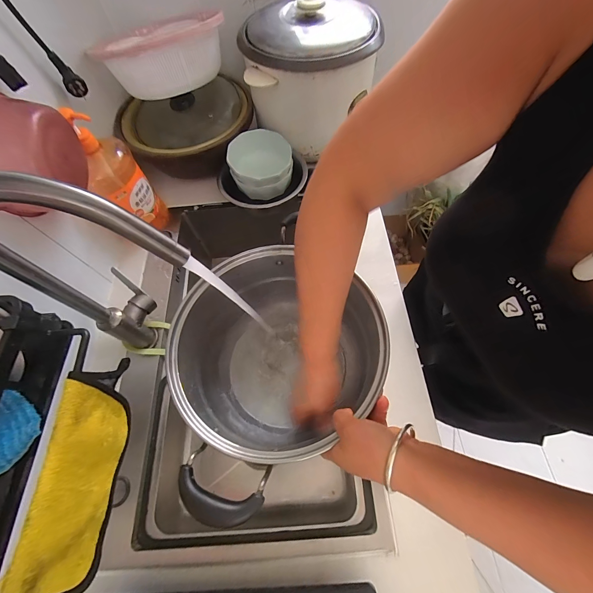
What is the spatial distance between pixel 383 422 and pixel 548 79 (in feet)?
1.10

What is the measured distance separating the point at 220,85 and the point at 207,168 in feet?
0.64

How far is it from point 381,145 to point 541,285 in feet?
0.57

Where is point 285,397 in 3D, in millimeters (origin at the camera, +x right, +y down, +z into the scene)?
(-19, 171, 492)

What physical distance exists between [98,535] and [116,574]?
0.17 metres

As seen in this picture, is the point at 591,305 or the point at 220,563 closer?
the point at 591,305

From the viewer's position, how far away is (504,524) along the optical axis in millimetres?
235

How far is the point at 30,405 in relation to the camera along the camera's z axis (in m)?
0.30

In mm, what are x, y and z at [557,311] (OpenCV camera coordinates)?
(196, 11, 212)

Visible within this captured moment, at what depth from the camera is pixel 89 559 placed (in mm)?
289

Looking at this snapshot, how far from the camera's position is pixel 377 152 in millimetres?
253

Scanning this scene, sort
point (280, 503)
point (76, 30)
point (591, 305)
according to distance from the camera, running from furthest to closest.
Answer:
point (76, 30), point (280, 503), point (591, 305)

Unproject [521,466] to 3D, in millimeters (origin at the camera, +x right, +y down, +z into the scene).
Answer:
(396, 298, 509)

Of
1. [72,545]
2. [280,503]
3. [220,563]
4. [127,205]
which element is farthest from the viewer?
[127,205]

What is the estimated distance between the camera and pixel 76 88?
1.629 ft

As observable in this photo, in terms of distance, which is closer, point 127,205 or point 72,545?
point 72,545

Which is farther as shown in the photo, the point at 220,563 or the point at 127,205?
the point at 127,205

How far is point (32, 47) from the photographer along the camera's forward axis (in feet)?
1.44

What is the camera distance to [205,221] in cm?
72.1

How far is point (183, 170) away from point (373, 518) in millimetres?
770

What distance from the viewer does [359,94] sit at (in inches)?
23.57

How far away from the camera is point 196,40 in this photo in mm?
534

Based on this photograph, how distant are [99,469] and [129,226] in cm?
26.7
